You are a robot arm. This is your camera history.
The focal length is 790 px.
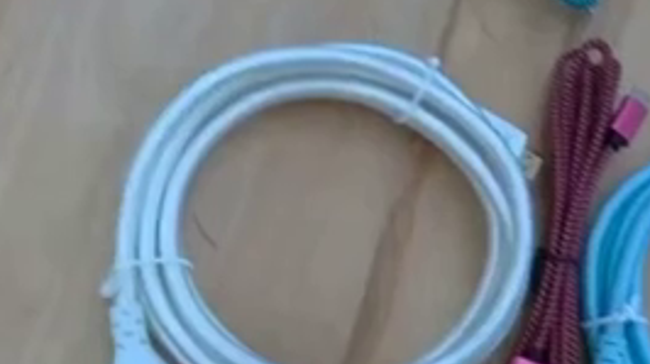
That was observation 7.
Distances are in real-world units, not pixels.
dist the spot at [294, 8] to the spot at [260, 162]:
6.0cm.
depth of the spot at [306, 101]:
27.9cm.
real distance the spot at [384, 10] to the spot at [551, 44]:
6.9cm.
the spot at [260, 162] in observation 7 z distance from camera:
26.8cm.
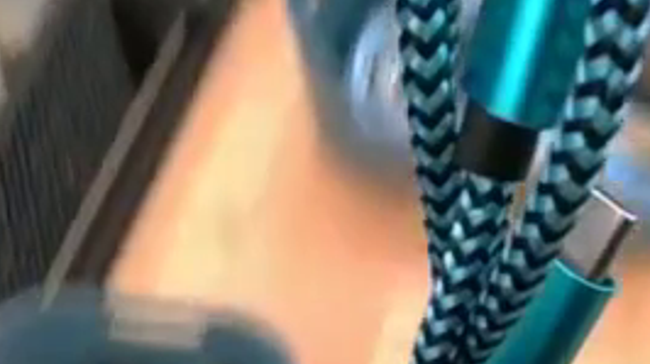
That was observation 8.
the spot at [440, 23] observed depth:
7.4cm.
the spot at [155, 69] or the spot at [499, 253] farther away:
The spot at [155, 69].
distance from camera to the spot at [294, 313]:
44.6cm.
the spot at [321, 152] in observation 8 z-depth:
50.2cm.
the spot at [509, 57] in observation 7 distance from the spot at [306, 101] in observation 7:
8.5cm.
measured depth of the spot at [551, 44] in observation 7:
31.6cm.
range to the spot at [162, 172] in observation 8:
49.3cm.
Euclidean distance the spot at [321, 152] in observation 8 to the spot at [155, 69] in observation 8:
12.3cm.
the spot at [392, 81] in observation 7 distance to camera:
27.4cm.
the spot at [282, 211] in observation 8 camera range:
48.1cm.
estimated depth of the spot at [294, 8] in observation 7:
29.1cm.
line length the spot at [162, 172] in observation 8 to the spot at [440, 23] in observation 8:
43.3cm.
